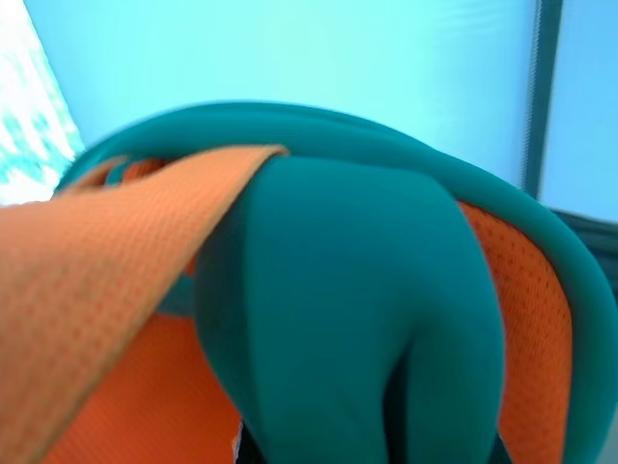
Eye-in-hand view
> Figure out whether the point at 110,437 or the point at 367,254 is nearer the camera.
The point at 367,254
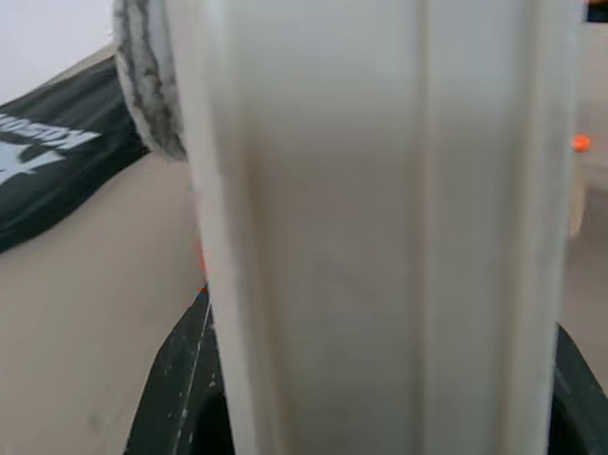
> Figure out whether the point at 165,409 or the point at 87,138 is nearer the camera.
The point at 165,409
